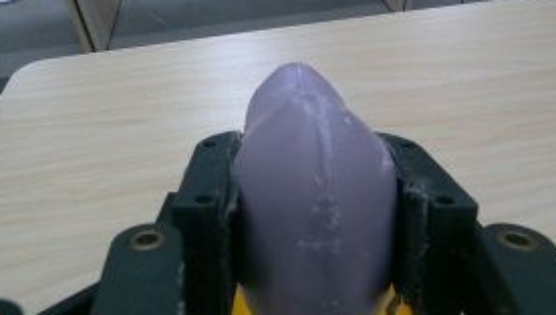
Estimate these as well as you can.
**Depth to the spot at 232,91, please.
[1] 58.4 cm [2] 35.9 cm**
2

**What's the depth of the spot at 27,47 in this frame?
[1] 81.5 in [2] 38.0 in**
1

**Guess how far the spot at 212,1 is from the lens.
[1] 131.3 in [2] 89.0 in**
2

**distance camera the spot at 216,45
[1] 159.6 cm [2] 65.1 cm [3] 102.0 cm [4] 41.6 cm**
4

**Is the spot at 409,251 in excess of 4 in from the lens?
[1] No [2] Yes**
1

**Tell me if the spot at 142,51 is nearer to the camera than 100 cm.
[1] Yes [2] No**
1

